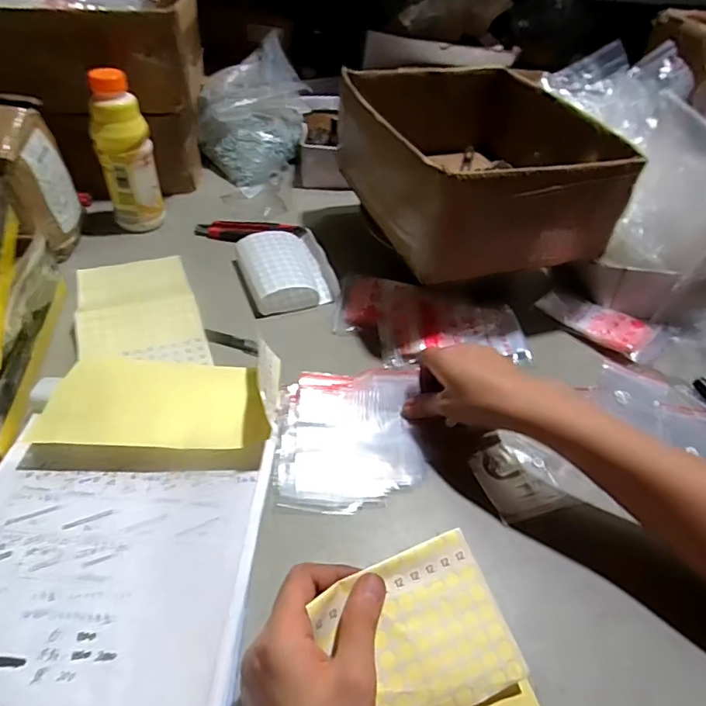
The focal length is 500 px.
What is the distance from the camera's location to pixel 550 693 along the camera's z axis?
33.7 centimetres

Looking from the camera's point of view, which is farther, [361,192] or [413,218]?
[361,192]

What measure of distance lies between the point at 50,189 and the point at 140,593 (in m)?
0.48

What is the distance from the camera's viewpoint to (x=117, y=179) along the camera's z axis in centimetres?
64.0

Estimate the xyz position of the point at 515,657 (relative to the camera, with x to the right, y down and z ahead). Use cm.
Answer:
(10.3, 19.2, 31.8)

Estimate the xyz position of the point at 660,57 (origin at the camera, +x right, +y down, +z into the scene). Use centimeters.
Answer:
(38.8, -37.2, 63.4)

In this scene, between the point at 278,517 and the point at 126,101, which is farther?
the point at 126,101

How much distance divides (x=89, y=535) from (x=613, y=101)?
765 millimetres

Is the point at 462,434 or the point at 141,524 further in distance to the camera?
the point at 462,434

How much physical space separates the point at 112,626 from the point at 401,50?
953 mm

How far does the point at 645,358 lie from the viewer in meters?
0.56

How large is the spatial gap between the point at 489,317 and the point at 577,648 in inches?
13.49

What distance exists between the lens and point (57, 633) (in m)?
0.33

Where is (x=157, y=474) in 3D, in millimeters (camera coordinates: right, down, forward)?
(-163, 101, 418)

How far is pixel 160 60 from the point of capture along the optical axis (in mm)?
634

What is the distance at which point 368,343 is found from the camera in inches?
21.92

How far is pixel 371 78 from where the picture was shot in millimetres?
622

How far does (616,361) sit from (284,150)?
58.7 cm

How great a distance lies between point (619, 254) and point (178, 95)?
24.00 inches

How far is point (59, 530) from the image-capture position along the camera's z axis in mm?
378

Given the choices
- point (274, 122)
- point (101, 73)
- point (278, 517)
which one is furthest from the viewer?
point (274, 122)

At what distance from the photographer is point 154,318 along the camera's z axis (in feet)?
1.82

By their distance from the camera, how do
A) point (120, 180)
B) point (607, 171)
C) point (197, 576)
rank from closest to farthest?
point (197, 576) < point (607, 171) < point (120, 180)
